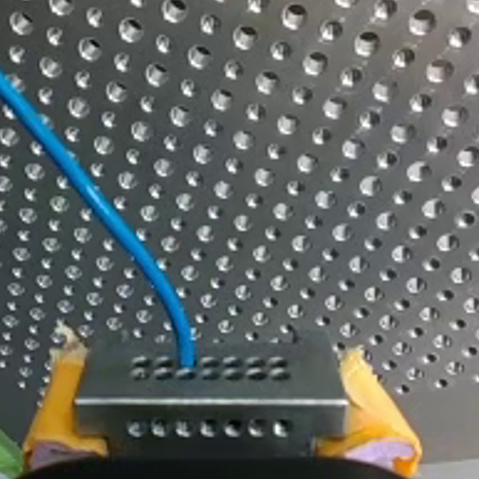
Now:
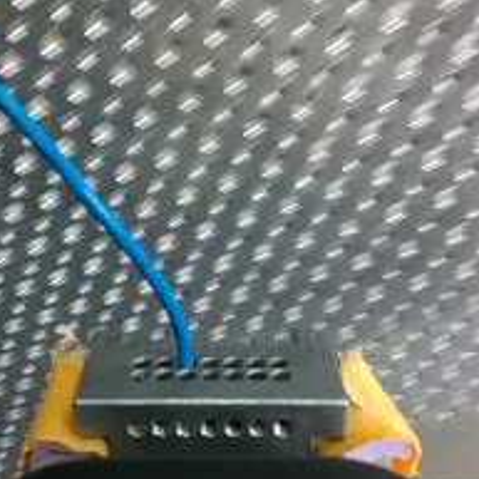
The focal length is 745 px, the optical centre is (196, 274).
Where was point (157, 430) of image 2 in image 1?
moved
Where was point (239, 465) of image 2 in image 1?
on the gripper
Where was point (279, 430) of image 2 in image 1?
moved
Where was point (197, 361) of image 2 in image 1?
on the gripper
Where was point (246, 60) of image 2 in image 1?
out of view
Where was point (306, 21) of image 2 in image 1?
out of view
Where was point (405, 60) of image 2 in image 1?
out of view
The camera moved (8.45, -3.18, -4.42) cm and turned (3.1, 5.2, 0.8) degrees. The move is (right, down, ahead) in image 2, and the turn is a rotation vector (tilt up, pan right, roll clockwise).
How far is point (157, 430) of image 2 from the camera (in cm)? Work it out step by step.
Match in image 1: it moved, so can't triangulate
Depth by eye ~ 11.1 cm
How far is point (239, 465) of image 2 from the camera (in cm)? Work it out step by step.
Match in image 1: it moves with the camera, so can't triangulate
Depth by eye ~ 8.7 cm
